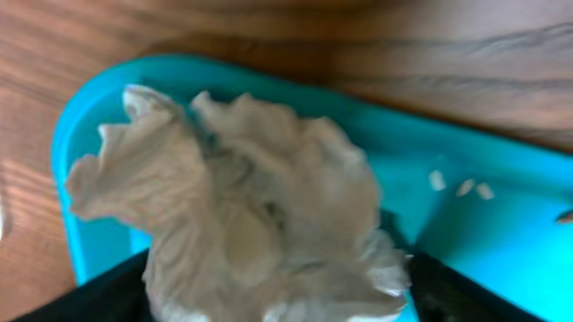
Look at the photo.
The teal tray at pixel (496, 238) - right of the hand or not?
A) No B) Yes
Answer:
B)
